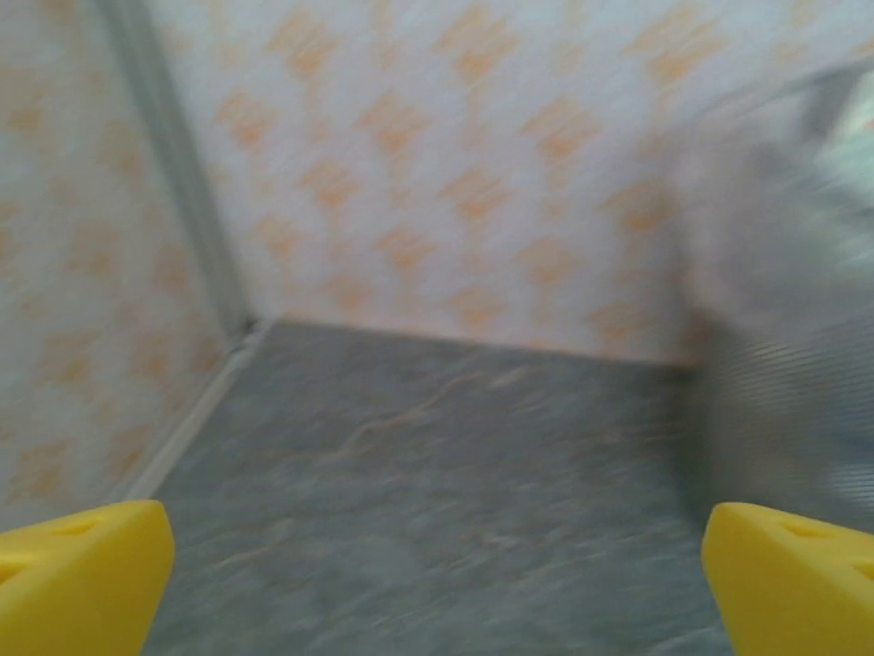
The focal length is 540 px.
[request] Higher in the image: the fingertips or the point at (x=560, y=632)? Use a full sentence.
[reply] The fingertips are higher in the image.
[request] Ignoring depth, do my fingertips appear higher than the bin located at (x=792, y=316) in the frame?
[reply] No.
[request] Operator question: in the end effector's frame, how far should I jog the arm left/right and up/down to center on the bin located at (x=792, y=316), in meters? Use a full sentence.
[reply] The in-plane displacement from the gripper axis to the bin located at (x=792, y=316) amounts to 0.163 m right and 0.029 m down.
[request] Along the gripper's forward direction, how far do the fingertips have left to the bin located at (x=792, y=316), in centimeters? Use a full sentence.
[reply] The fingertips would come level with the bin located at (x=792, y=316) after a forward move of 15.6 cm.
